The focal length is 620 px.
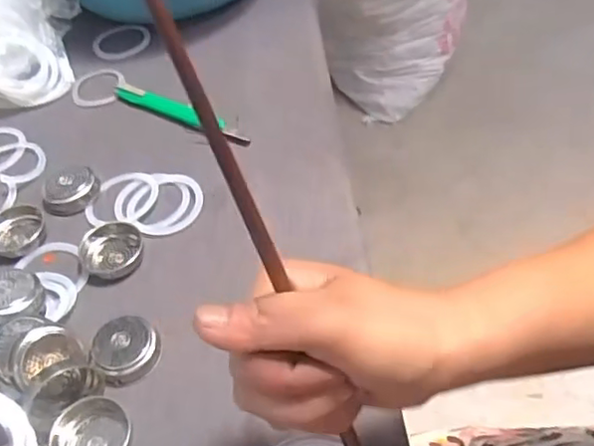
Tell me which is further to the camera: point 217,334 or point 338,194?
point 338,194

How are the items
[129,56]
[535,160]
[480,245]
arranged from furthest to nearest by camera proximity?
[535,160]
[480,245]
[129,56]

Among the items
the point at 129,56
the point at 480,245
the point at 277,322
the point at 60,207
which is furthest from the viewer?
the point at 480,245

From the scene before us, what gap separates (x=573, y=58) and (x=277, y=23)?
1.343m

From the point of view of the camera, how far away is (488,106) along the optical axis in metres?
1.598

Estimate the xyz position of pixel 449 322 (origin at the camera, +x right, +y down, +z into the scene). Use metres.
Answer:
(0.057, 0.037, 0.237)

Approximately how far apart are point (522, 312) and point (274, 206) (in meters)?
0.233

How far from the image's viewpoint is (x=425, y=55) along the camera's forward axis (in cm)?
155.2

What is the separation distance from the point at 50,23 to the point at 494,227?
1.008 m

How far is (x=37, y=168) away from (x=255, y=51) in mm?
228

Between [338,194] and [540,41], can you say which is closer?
[338,194]

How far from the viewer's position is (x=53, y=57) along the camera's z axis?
58.5cm

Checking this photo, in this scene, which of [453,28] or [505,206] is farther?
[453,28]

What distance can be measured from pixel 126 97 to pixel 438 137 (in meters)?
1.099

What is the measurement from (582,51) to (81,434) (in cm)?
171.7

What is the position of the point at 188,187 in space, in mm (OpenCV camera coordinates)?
(-84, -27, 475)

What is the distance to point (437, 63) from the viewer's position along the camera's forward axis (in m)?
1.589

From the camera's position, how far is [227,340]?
0.222 meters

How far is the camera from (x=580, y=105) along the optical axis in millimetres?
1592

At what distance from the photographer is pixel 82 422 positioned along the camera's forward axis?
349 millimetres

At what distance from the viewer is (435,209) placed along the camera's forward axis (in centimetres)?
137.0

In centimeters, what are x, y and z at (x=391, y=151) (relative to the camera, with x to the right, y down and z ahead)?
(22.3, -16.8, 149.0)

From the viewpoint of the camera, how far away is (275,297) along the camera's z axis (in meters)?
0.227
